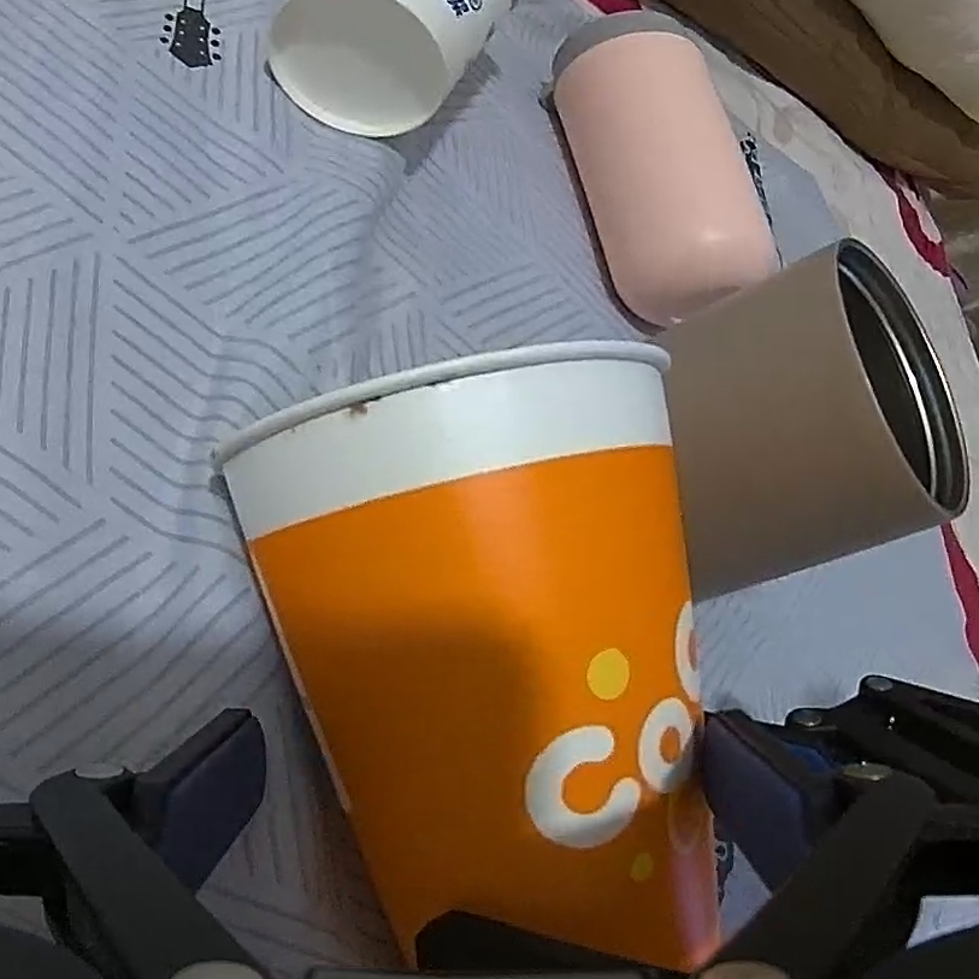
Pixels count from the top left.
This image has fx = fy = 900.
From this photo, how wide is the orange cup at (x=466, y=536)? About 0.068 m.
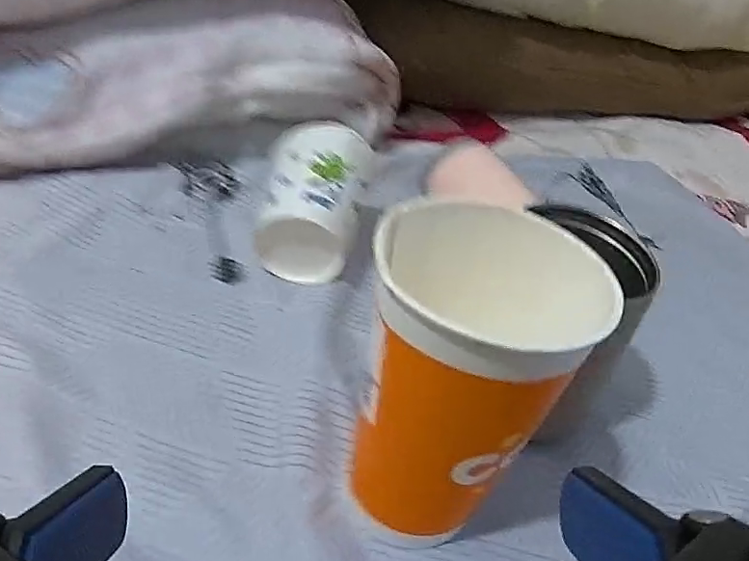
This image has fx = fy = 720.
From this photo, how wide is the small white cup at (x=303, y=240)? About 0.050 m.
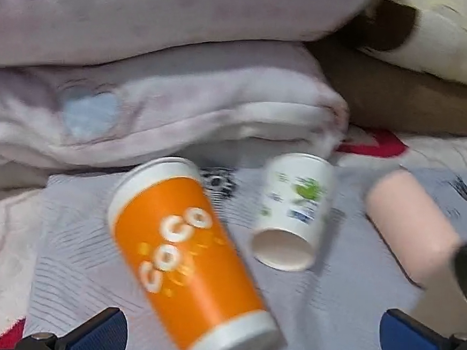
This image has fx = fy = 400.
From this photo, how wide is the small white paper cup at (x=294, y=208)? About 0.055 m.
